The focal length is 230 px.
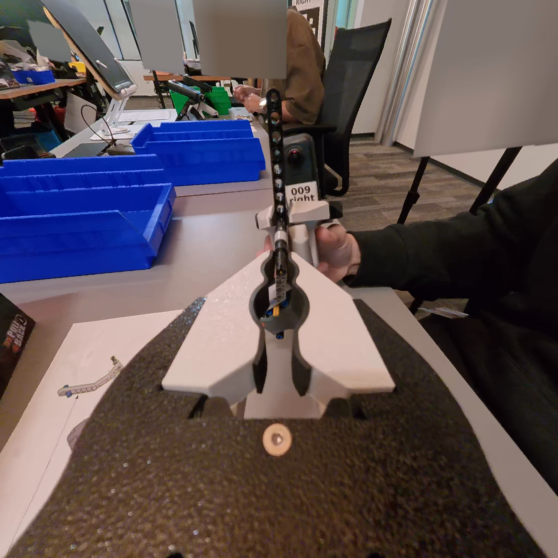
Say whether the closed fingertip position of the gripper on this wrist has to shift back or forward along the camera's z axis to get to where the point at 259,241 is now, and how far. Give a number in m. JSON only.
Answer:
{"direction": "forward", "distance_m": 0.257}

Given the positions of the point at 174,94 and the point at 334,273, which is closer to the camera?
the point at 334,273

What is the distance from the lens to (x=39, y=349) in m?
0.259

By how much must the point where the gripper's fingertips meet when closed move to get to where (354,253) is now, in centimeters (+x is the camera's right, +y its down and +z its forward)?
(9.8, -1.8, 15.1)

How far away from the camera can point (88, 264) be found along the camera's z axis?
0.330m

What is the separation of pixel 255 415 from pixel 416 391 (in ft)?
0.614

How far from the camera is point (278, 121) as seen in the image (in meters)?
0.126

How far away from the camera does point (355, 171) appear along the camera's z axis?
269.9 centimetres

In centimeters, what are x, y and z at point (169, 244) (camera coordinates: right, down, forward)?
(-18.8, -5.9, 40.2)

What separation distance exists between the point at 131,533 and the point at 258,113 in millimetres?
1521

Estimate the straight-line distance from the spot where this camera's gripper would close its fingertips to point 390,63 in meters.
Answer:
4.286

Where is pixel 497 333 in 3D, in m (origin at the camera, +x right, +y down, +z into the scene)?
(0.267, 0.066, 0.286)

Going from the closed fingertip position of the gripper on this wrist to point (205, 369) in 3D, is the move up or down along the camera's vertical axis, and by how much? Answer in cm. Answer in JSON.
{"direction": "down", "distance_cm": 4.1}

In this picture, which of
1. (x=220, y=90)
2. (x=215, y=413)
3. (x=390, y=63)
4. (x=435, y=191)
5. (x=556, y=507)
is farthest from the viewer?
(x=390, y=63)

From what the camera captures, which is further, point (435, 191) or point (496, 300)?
point (435, 191)

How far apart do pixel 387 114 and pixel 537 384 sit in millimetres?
4082

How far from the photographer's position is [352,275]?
12.87 inches

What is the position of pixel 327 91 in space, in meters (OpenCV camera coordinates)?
(0.246, -0.944, 1.176)

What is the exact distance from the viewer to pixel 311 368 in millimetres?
69

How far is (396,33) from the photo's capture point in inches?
113.16

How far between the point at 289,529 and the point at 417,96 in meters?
4.070

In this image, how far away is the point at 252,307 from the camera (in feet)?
0.304

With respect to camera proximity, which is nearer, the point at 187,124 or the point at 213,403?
the point at 213,403

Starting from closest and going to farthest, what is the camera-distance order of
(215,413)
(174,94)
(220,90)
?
(215,413), (174,94), (220,90)

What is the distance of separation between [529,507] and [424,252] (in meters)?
0.254

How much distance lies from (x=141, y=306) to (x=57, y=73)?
4598mm

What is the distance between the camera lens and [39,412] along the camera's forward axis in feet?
0.696
